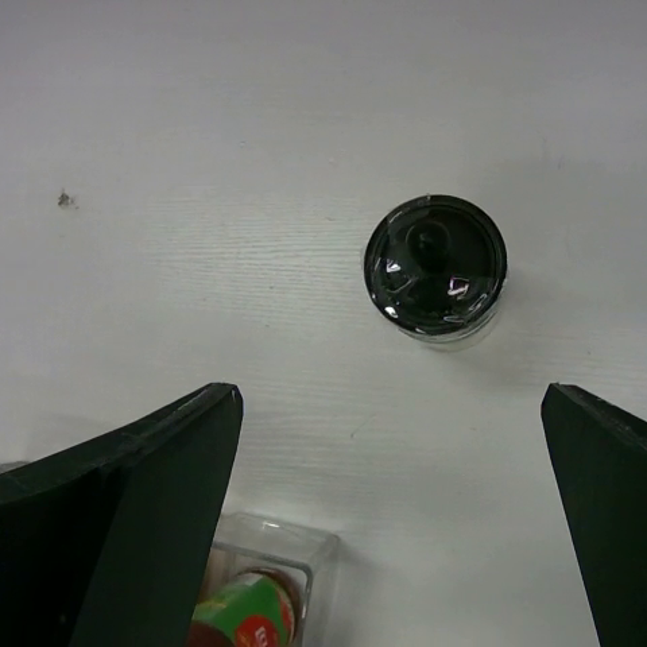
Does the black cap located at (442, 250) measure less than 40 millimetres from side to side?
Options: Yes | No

No

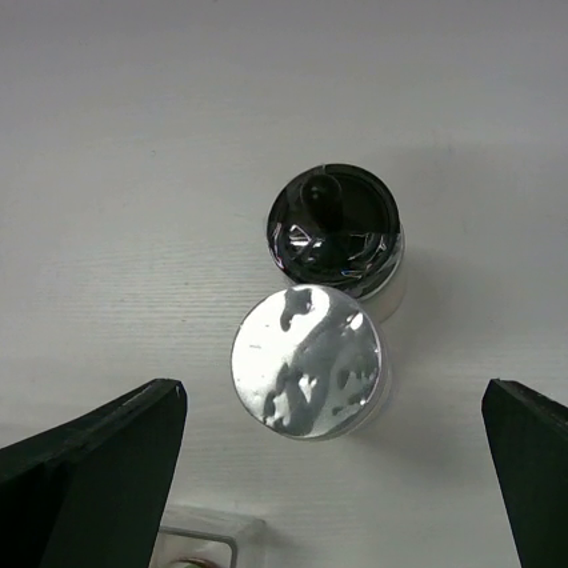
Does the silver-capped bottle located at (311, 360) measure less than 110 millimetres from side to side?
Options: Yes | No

Yes

